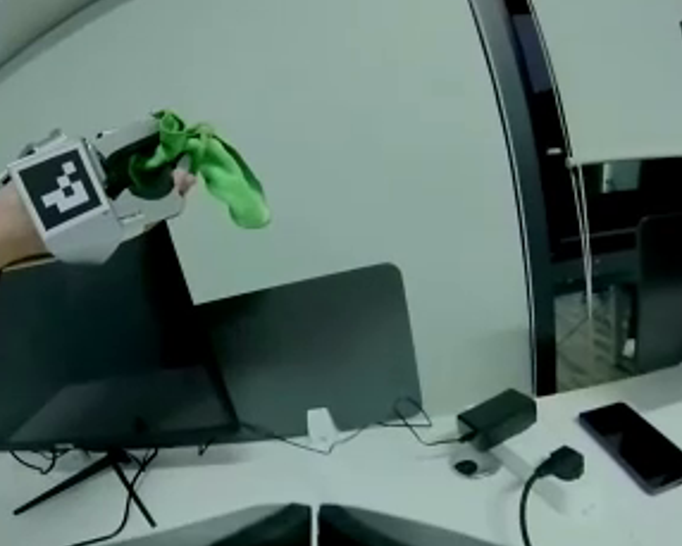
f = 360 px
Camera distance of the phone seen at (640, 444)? 33.7 centimetres
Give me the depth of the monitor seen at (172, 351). 38.6 centimetres
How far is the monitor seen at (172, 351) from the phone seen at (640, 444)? 57.8 centimetres
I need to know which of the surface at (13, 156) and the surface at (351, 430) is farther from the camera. the surface at (13, 156)
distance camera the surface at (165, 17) 64.4 centimetres
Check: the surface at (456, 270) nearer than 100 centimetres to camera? yep
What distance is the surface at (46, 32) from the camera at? 65.5 centimetres
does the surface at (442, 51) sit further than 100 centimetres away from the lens nope
